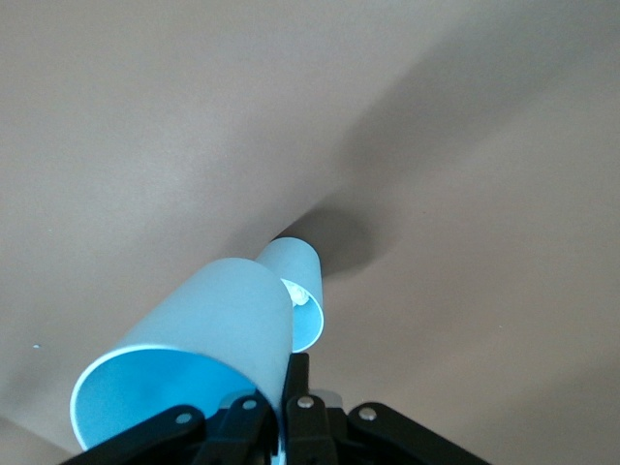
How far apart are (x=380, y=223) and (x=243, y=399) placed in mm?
227

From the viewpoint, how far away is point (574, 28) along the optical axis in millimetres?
243

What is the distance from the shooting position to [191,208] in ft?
1.10

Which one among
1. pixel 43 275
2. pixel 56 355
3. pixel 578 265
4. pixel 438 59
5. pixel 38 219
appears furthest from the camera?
pixel 56 355

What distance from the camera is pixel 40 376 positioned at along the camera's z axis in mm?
462

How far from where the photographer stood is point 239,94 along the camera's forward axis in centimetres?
28.6

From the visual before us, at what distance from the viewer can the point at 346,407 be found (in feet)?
1.38

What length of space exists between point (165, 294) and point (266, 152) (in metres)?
0.19

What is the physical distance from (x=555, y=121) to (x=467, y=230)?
4.01 inches

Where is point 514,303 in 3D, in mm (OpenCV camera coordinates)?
(187, 64, 344)

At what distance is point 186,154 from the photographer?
0.31m

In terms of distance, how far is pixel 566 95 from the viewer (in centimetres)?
26.1

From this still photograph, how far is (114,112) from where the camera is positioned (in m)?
0.30

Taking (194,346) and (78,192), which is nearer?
(194,346)

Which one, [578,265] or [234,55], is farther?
[578,265]

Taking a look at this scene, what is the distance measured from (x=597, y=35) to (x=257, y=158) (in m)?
0.25

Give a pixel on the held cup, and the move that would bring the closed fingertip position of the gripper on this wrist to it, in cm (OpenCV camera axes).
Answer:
(204,355), offset (-2.4, -2.1, -4.4)

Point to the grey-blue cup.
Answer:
(299, 291)

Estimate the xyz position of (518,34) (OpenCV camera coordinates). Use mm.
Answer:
(138, -133, 247)
